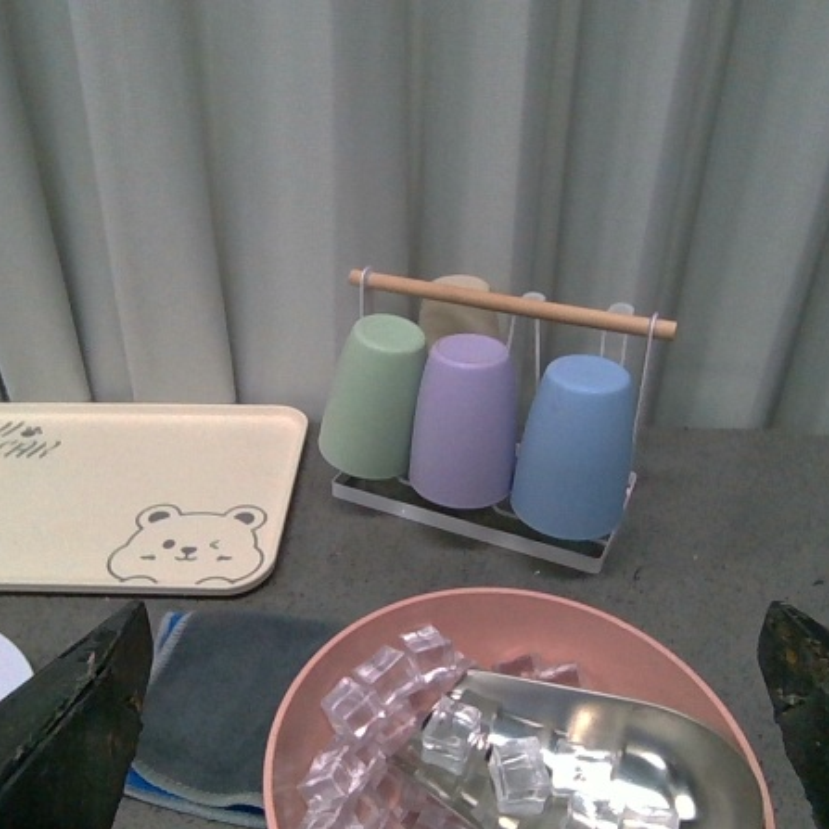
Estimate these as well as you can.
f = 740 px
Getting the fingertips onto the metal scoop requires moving 53mm right, 192mm down and 124mm forward.
